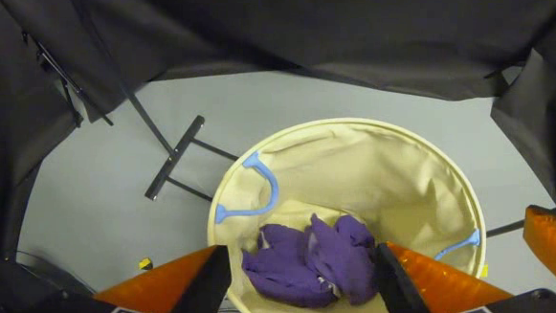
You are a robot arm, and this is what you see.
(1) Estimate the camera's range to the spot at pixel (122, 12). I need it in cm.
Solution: 66.0 cm
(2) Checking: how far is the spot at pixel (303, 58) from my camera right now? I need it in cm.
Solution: 90.9 cm
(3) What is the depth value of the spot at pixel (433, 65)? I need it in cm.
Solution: 92.9 cm
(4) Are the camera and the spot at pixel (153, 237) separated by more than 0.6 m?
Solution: yes
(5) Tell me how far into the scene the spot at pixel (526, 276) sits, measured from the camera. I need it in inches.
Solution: 34.0 in
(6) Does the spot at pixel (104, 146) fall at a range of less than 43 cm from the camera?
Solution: no
